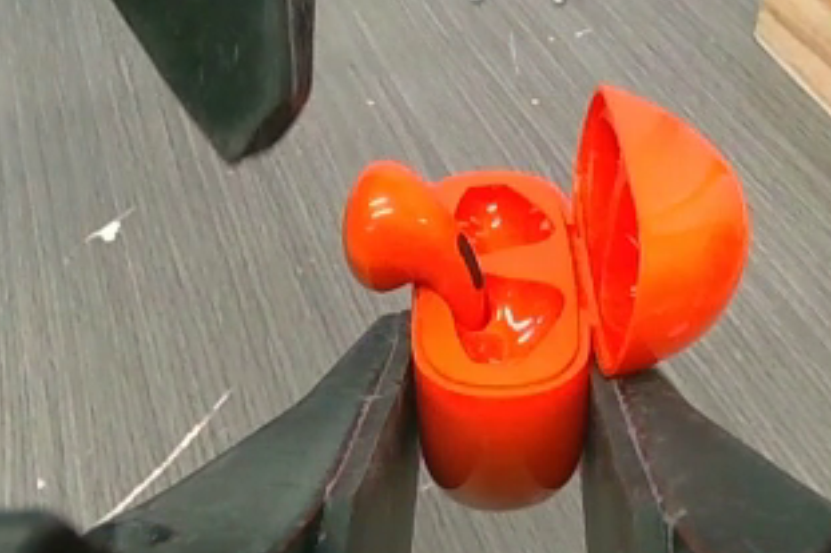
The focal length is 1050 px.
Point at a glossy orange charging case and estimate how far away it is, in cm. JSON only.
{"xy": [615, 271], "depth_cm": 11.9}
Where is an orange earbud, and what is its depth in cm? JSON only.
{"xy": [402, 236], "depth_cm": 11.8}
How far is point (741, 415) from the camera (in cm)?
33.9
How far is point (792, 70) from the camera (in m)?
0.493
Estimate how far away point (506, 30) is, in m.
0.514
